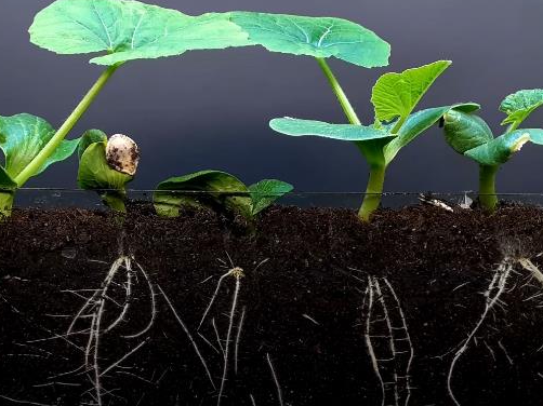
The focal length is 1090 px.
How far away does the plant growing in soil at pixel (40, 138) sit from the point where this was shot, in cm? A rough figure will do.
approx. 44 centimetres
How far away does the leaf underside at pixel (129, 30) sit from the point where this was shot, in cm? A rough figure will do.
approx. 43 centimetres
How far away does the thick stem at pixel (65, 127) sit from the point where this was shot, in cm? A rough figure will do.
approx. 43 centimetres
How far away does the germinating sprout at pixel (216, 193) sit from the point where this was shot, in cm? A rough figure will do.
approx. 39 centimetres
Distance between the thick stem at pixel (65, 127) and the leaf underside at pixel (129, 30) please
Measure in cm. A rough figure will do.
approx. 5 centimetres
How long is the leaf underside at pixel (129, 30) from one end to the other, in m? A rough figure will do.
approx. 0.08 metres
